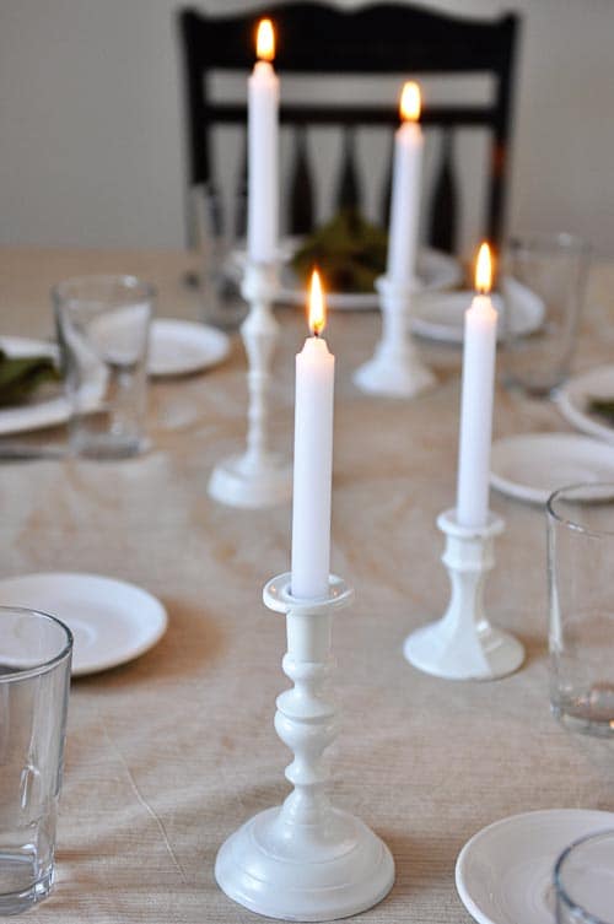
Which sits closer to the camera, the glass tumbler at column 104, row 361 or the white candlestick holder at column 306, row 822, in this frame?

The white candlestick holder is in front.

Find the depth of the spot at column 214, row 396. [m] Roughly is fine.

About 1.8 m.

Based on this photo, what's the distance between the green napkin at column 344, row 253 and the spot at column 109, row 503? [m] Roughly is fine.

Straight line: 0.6 m.

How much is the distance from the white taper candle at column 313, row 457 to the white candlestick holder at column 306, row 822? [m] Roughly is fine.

Roughly 0.2 m in a straight line.

